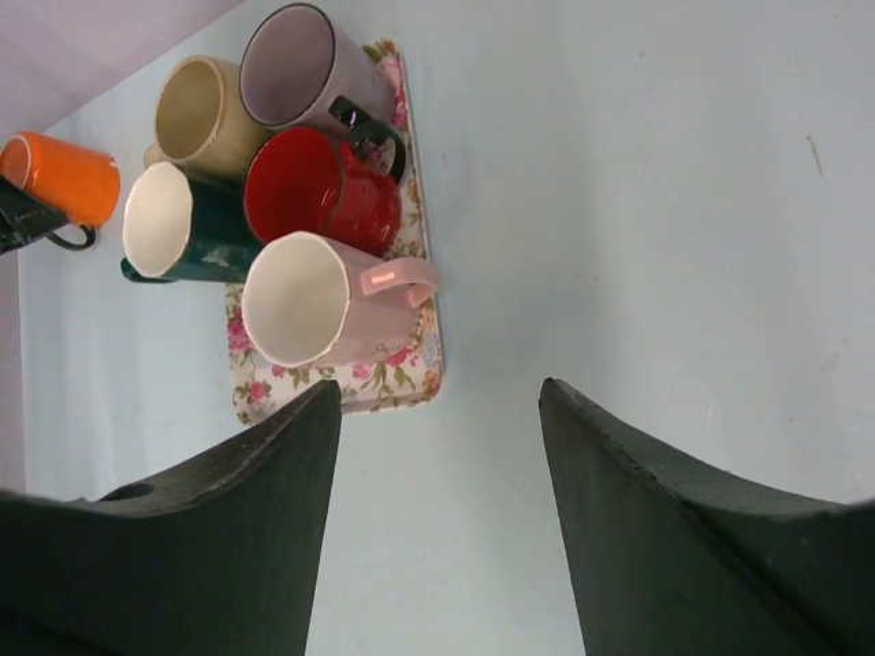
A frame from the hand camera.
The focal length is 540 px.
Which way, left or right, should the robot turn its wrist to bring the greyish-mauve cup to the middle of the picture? left
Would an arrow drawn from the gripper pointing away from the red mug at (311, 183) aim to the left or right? right
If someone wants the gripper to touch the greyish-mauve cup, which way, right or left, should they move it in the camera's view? left
